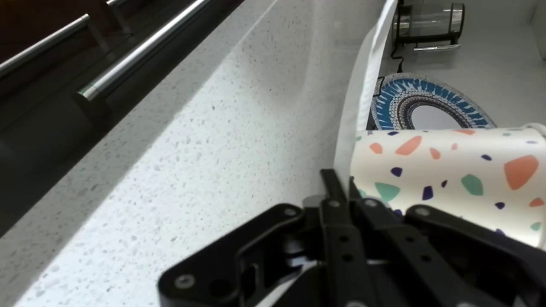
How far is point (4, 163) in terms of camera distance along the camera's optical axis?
0.24 m

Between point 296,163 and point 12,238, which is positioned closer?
point 12,238

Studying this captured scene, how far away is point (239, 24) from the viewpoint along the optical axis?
0.26 meters

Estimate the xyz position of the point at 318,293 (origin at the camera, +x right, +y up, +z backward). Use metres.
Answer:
(0.011, -0.037, -0.083)

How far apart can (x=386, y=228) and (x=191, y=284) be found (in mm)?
63

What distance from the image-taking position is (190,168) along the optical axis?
0.646ft

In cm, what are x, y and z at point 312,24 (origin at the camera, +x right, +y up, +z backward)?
(4.4, 15.9, -37.9)

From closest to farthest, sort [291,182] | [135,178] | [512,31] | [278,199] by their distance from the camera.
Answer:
[135,178], [278,199], [291,182], [512,31]

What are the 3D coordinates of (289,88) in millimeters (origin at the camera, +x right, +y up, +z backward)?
(15, 71, -333)

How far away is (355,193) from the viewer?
0.14 metres

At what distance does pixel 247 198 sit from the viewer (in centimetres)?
27.0

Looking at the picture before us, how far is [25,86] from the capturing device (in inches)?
12.45

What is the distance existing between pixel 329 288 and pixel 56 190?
148 mm

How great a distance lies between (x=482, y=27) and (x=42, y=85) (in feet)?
5.00

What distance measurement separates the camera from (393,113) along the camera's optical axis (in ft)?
2.82

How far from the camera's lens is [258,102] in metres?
0.27

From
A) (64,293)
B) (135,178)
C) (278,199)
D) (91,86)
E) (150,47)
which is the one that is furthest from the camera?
(278,199)

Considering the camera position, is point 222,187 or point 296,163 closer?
point 222,187

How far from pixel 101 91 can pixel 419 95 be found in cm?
91.7

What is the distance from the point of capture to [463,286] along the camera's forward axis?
74mm

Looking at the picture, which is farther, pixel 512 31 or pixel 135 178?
pixel 512 31

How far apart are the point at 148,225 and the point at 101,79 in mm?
118

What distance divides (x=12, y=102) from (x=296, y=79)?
28.3 centimetres
